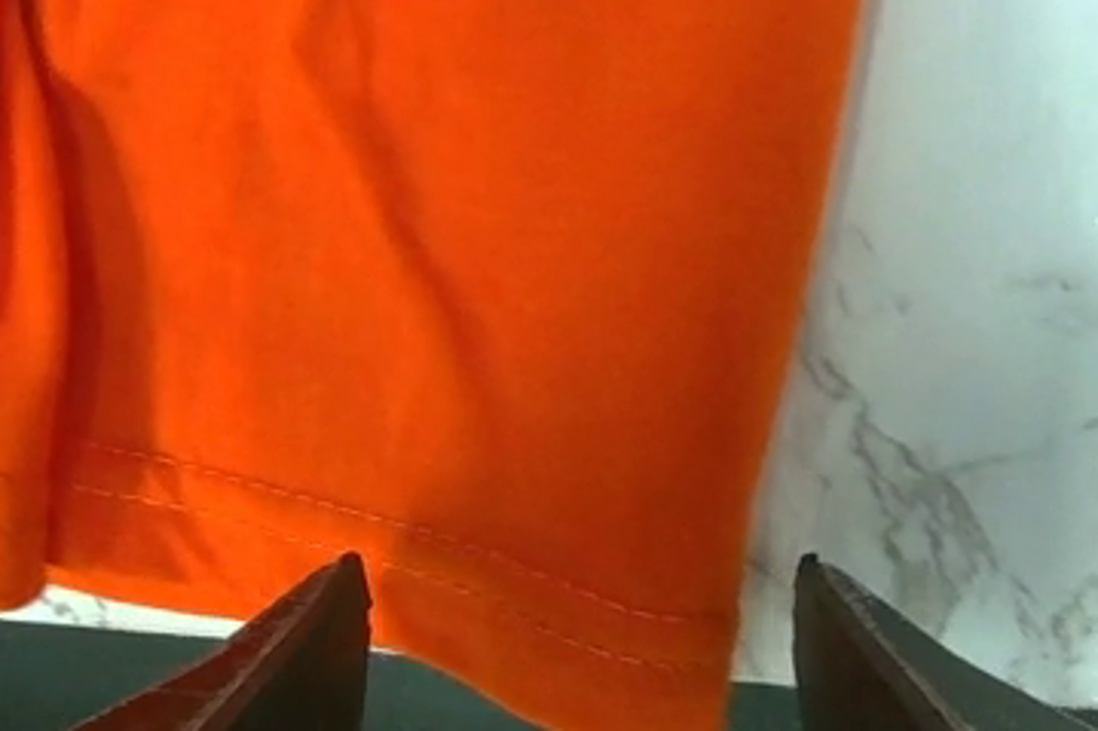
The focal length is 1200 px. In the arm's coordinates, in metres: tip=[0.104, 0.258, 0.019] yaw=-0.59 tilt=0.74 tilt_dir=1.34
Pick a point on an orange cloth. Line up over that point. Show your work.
Orange cloth: at (224, 136)
Going straight down, the gripper lands at: (601, 574)
Error right in the picture ≈ -0.052 m
Error up in the picture ≈ 0.058 m
Picture right, in the arm's axes = (cos(yaw), sin(yaw)) = (cos(-0.59), sin(-0.59)) = (0.831, -0.556)
Picture up, in the arm's axes = (-sin(yaw), cos(yaw)) = (0.556, 0.831)
Move = error right · picture right + error up · picture up = -0.052 · (0.831, -0.556) + 0.058 · (0.556, 0.831) = (-0.011, 0.077) m
Goal = tip + move = (0.104, 0.258) + (-0.011, 0.077) = (0.093, 0.335) m
Length of the move = √((-0.011)² + 0.077²) = 0.078 m
Lined up before moving (within 0.02 m)? 0.078 ≥ 0.02, so no
